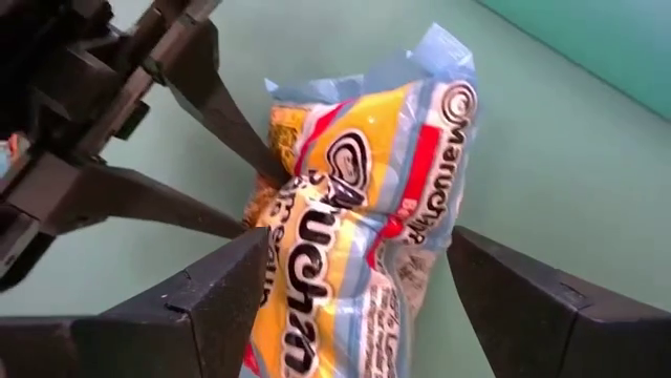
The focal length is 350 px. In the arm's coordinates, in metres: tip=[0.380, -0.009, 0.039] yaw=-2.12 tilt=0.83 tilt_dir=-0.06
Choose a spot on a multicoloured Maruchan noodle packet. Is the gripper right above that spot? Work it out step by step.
Multicoloured Maruchan noodle packet: at (373, 130)
Spot straight below the gripper: (367, 248)
Error right in the image: about 0.009 m
Error up in the image: about 0.031 m
Image right, in the arm's axes = (cos(yaw), sin(yaw)) = (cos(-2.12), sin(-2.12)) = (-0.522, -0.853)
Image up, in the arm's axes = (-sin(yaw), cos(yaw)) = (0.853, -0.522)
Move = error right * image right + error up * image up = 0.009 * (-0.522, -0.853) + 0.031 * (0.853, -0.522) = (0.022, -0.024) m
Goal = tip + move = (0.380, -0.009) + (0.022, -0.024) = (0.402, -0.033) m
Length of the move = sqrt(0.022^2 + (-0.024)^2) = 0.033 m
Lined up (within 0.02 m)? 0.033 >= 0.02, so no
